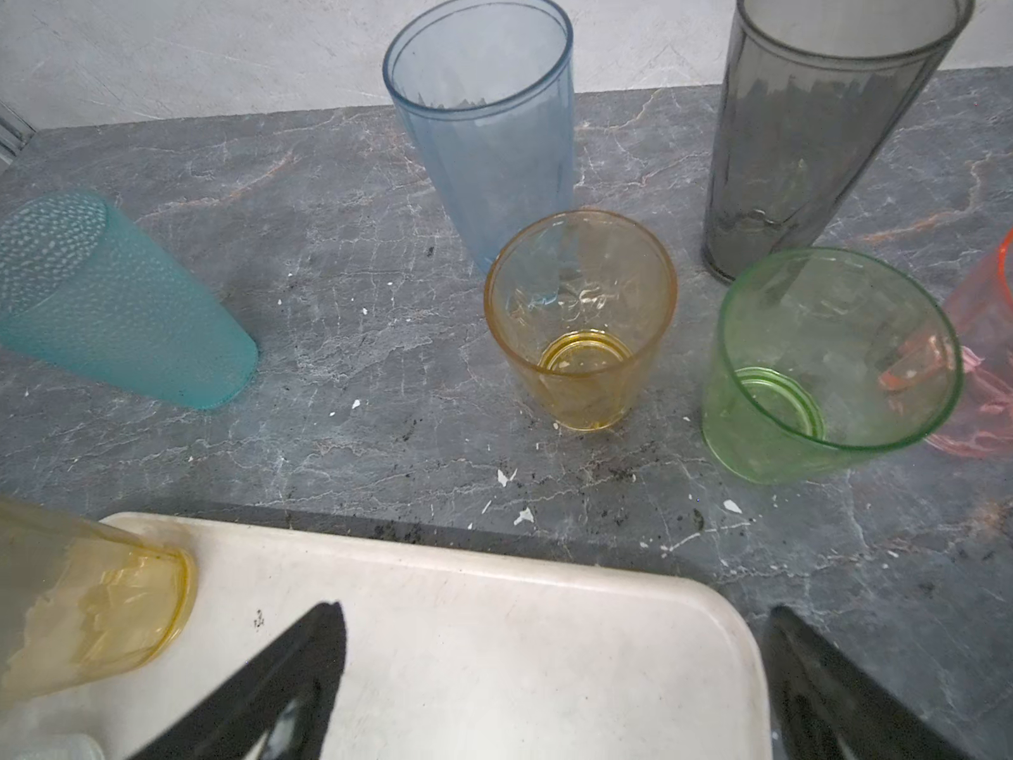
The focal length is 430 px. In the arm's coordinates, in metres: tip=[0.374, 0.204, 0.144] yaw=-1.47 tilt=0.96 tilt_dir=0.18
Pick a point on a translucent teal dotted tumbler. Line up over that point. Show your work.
Translucent teal dotted tumbler: at (82, 296)
Going straight down, the gripper lands at: (588, 626)
Error right in the picture ≈ -0.225 m
Error up in the picture ≈ 0.124 m
Picture right, in the arm's axes = (cos(yaw), sin(yaw)) = (cos(-1.47), sin(-1.47)) = (0.101, -0.995)
Picture up, in the arm's axes = (-sin(yaw), cos(yaw)) = (0.995, 0.101)
Move = error right * picture right + error up * picture up = -0.225 * (0.101, -0.995) + 0.124 * (0.995, 0.101) = (0.101, 0.236) m
New position = tip + move = (0.374, 0.204) + (0.101, 0.236) = (0.475, 0.440) m
Length of the move = sqrt(0.101^2 + 0.236^2) = 0.257 m
Lined up already (within 0.02 m)? 0.257 >= 0.02, so no
